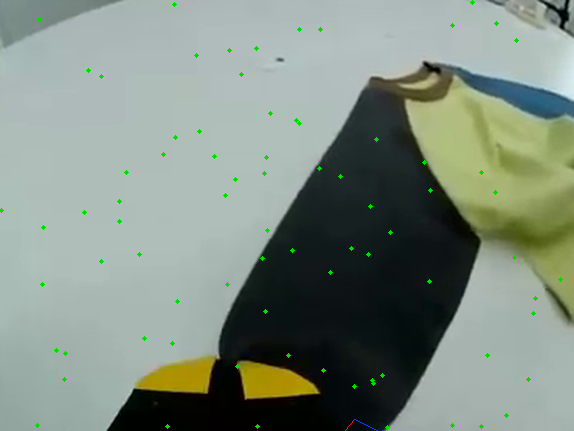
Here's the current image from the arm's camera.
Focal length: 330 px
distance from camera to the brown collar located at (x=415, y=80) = 14.1 inches.
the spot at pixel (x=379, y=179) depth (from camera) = 9.9 inches.
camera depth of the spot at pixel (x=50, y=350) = 6.1 inches.
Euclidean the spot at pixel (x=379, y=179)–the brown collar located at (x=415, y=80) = 7.7 inches.
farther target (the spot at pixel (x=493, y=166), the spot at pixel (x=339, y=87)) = The spot at pixel (x=339, y=87).
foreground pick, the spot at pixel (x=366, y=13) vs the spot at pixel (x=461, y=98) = The spot at pixel (x=461, y=98).
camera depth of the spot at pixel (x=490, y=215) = 8.9 inches.
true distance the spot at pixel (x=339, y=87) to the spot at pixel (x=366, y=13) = 13.3 inches.
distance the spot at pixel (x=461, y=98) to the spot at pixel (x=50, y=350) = 18.4 inches.
